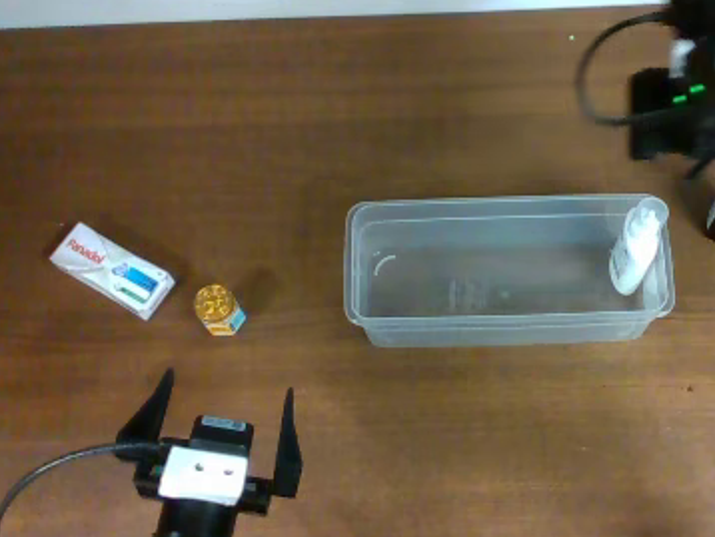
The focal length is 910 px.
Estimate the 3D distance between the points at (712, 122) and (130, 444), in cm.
48.8
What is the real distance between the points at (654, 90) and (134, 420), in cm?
47.5
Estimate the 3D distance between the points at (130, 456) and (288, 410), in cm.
12.5
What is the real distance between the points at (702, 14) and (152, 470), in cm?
51.2
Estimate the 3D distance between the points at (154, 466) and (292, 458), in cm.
10.3
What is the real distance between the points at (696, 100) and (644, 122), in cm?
8.3
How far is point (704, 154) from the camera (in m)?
0.705
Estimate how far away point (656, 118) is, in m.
0.700
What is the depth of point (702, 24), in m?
0.594
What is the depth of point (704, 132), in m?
0.659
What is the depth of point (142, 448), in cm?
69.4
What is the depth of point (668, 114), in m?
0.700
